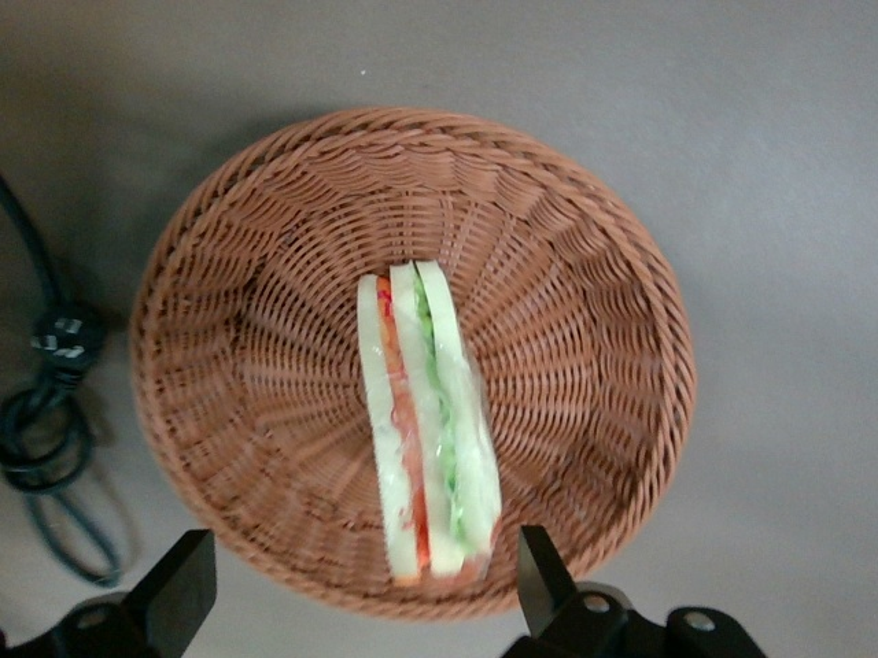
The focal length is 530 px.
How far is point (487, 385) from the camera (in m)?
0.308
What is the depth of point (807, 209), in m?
0.284
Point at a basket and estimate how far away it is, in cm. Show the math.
Pixel: (575, 276)
Endpoints: (133, 363), (693, 363)
Apparent size = 693 - 133 = 560 px
Actual size ≈ 28.9 cm
Depth = focal length * actual size / apparent size = 530 * 28.9 / 560 = 27.4 cm
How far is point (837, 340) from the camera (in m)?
0.309
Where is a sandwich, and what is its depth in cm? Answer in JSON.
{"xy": [424, 424], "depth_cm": 24.3}
